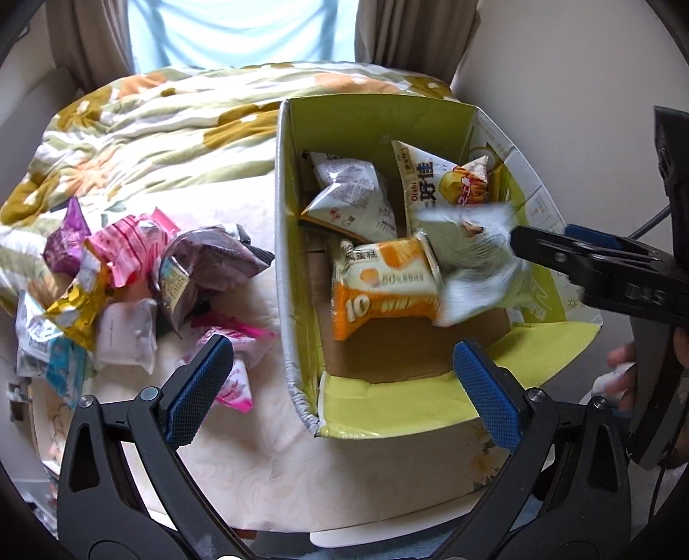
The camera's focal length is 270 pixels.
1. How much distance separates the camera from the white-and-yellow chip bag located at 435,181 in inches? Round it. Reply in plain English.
Looks like 10 in.
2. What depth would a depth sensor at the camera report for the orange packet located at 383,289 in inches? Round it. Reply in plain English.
I'd say 9 in.
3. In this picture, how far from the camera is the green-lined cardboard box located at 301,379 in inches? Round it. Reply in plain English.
Its depth is about 5 in.
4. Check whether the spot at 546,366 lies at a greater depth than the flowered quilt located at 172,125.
no
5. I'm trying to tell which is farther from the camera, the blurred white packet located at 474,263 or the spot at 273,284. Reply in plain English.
Looks like the spot at 273,284.
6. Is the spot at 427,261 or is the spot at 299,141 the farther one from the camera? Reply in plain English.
The spot at 299,141 sits farther back.
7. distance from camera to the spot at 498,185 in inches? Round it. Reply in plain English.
11 in, roughly.
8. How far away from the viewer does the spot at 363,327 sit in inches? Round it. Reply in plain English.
It's 10 in away.
